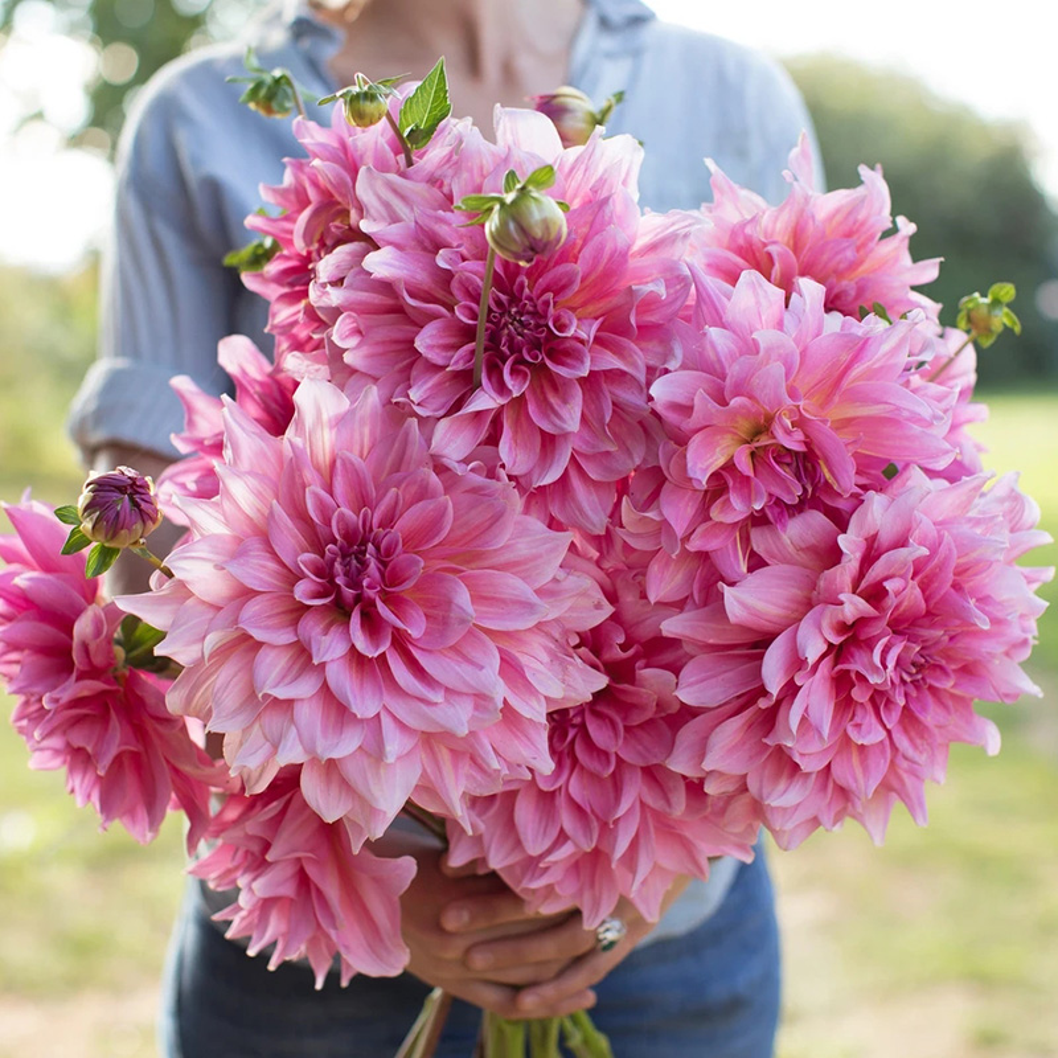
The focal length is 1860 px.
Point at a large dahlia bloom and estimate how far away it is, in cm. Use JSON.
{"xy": [364, 614], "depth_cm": 92.3}
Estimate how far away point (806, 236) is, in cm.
103.8
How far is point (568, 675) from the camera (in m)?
0.96
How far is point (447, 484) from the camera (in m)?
0.92
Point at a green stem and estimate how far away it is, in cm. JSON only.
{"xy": [483, 319], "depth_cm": 92.1}
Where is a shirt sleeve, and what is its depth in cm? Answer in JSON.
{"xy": [155, 287], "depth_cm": 147.7}
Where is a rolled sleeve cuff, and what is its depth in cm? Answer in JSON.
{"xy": [126, 407], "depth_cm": 142.9}
